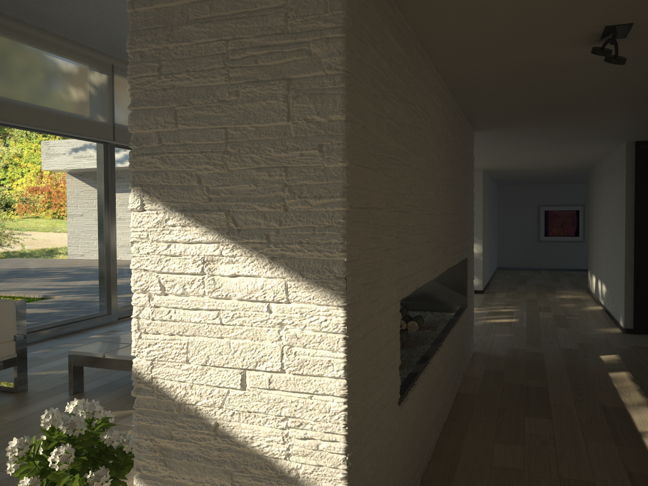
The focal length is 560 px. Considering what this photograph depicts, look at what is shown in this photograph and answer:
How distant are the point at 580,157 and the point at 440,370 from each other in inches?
204

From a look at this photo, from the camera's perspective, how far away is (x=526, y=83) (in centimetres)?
319

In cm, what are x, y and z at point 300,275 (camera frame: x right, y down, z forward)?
(-6, 11, 152)

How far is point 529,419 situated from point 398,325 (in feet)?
5.69

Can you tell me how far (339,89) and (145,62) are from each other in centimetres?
62

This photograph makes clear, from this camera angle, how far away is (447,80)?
10.2 ft

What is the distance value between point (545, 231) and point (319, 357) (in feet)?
40.2

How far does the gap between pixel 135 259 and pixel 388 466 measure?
1091 mm

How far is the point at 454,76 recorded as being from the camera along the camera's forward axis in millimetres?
3039

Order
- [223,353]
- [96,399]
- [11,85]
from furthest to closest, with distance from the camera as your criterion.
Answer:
[11,85] > [96,399] > [223,353]

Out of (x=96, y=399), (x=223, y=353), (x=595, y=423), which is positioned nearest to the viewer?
(x=223, y=353)

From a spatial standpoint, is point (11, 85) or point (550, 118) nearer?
point (550, 118)

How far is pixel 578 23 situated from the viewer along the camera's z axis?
2220mm

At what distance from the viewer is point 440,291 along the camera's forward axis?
4.60 meters

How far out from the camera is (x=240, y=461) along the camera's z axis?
161 cm

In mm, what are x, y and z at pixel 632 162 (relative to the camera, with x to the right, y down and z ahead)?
(3117, -736, 5670)

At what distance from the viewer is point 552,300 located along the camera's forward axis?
804 centimetres

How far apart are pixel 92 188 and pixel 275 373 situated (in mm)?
5324

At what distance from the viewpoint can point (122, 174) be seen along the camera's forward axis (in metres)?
6.81

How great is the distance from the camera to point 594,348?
16.7 feet

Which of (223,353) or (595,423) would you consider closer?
(223,353)

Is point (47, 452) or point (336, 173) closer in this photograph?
point (336, 173)

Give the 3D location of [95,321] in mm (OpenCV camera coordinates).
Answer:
(-2527, 946, 6217)
